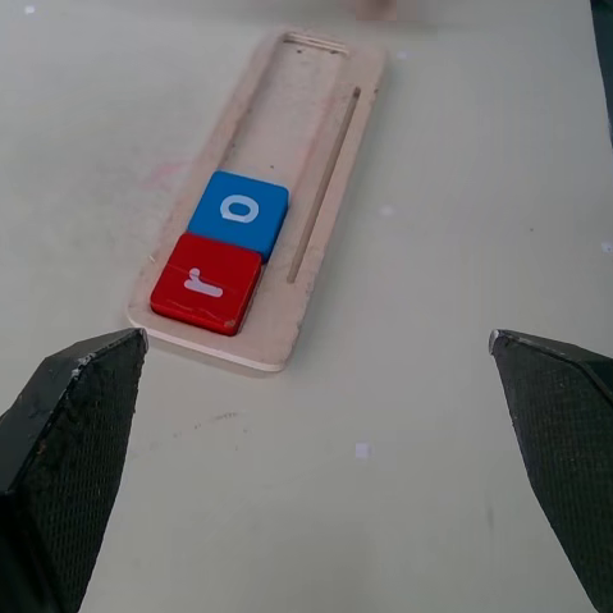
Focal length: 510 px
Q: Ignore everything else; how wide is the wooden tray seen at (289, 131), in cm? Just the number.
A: 6.3
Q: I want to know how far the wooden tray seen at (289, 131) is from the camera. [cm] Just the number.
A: 22.2
